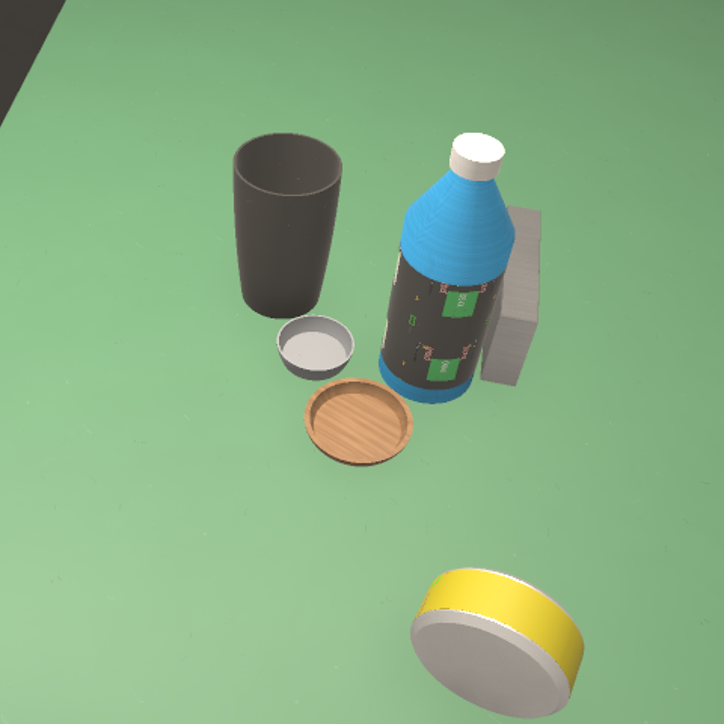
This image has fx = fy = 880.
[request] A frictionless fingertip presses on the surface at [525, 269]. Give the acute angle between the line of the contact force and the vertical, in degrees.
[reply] 0 degrees.
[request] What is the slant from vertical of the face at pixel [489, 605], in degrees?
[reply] 75 degrees.
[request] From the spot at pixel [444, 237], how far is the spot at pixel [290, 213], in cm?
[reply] 11.6 cm.
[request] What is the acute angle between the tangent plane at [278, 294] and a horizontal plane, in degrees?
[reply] 85 degrees.
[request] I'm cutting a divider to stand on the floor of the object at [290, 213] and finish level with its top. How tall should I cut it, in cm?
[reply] 11.4 cm.
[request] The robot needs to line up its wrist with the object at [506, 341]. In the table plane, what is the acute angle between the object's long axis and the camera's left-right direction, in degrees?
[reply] 81 degrees.
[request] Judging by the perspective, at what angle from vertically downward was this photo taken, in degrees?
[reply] 43 degrees.
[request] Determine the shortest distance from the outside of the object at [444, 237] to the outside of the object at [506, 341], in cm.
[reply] 0.5 cm.
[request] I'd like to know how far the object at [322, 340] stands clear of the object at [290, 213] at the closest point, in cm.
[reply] 1.2 cm.
